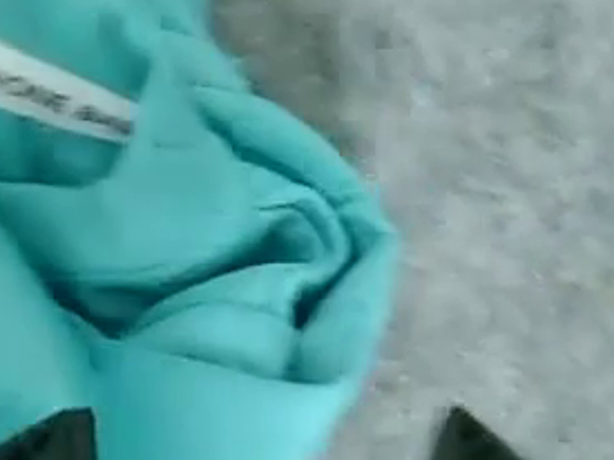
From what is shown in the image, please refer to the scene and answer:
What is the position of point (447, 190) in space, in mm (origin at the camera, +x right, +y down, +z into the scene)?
(19, -5, 146)

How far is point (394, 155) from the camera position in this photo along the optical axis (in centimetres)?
14.2

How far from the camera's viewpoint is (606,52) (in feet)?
0.458

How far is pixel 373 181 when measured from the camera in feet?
0.472

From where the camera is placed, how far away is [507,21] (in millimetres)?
136

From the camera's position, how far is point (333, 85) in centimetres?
13.8

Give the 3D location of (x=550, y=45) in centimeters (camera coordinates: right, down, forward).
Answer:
(3.1, -2.4, 13.8)

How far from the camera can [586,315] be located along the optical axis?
6.17 inches

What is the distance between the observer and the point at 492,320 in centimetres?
15.5

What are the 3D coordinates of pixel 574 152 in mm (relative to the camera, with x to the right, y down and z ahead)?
(35, -10, 145)

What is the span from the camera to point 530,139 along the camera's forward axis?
0.471 feet

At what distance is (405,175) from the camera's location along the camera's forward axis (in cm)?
14.4
